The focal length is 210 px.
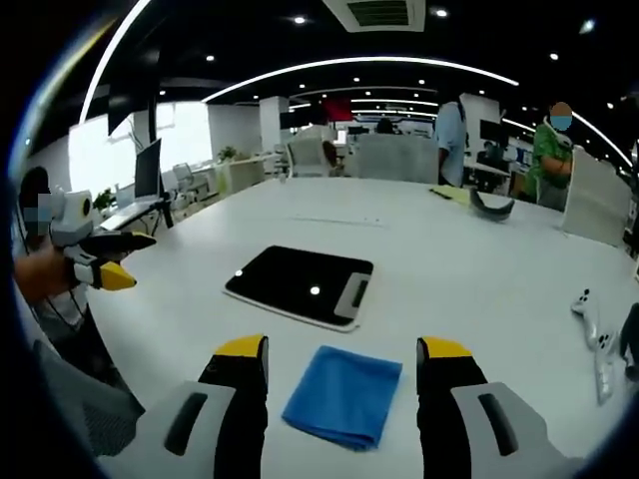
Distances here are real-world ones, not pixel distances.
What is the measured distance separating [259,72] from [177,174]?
9.174ft

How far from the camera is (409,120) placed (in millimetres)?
5107

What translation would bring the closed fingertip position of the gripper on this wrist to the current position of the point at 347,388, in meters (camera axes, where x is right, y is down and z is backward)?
(0.005, 0.084, -0.042)

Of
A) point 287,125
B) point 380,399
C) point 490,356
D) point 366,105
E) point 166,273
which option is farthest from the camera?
point 366,105

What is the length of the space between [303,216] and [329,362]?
0.473m

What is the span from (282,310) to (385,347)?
0.490 ft

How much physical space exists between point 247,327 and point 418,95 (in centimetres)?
702.2

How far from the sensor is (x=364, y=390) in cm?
16.6

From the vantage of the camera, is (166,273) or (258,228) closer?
(166,273)

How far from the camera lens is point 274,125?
17.120ft

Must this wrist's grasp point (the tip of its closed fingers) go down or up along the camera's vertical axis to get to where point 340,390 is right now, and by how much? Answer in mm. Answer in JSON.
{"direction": "down", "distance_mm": 86}

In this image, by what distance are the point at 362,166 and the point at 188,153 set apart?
4.821 m

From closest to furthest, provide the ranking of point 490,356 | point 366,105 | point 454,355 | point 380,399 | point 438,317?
1. point 454,355
2. point 380,399
3. point 490,356
4. point 438,317
5. point 366,105

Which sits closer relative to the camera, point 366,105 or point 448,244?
point 448,244

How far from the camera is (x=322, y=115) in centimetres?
236.5

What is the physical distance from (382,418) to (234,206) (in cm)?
83.1

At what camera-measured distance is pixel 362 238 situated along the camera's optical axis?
474 mm

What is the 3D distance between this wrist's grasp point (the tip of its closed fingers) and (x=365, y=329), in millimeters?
139

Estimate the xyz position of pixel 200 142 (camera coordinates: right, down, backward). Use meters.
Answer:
(-3.262, -2.554, -4.041)

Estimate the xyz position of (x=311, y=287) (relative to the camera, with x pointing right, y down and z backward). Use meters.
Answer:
(-0.032, 0.068, -0.325)

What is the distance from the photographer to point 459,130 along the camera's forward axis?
1.219 metres

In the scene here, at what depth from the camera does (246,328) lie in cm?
25.6

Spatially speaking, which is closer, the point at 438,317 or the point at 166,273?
the point at 438,317

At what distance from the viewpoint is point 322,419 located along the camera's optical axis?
0.141m

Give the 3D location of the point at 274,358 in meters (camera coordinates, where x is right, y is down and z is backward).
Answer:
(-0.067, 0.134, -0.216)

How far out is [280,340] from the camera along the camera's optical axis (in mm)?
240

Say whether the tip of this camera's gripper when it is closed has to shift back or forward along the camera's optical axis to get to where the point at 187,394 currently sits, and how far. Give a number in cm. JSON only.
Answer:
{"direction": "back", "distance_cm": 8.0}
